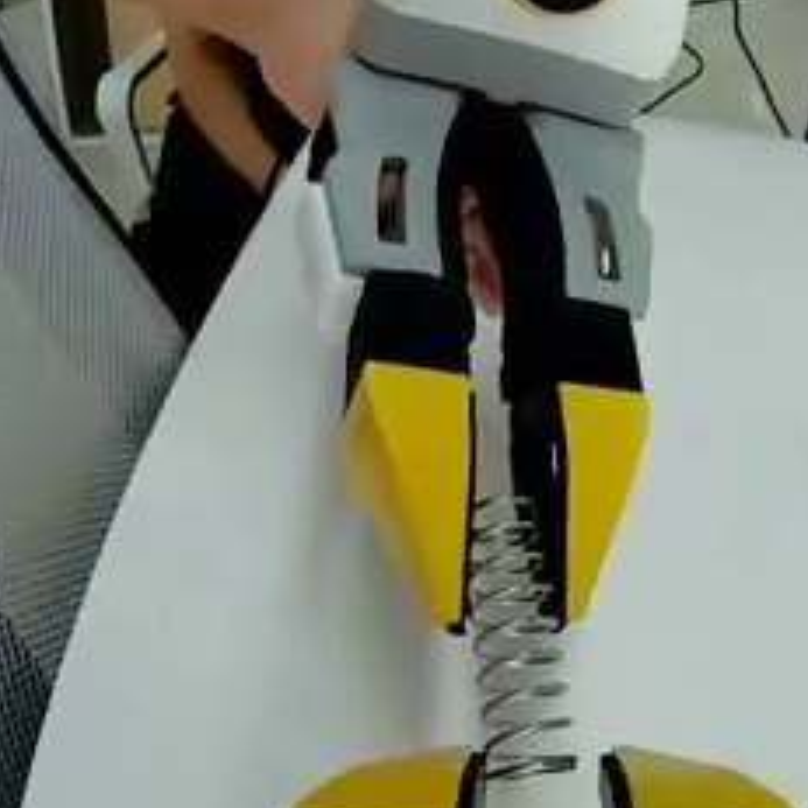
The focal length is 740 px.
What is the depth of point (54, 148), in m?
0.23
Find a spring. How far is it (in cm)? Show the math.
Location: (512, 641)
Edges: (475, 641), (558, 633)
Apparent size = sqrt((558 - 475)^2 + (641 - 633)^2) = 83 px
Physical size: about 1.5 cm
Distance from the camera = focal length * physical size / apparent size = 740 * 1.5 / 83 = 13.4 cm
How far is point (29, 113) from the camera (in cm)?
21.2
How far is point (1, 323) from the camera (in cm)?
20.2
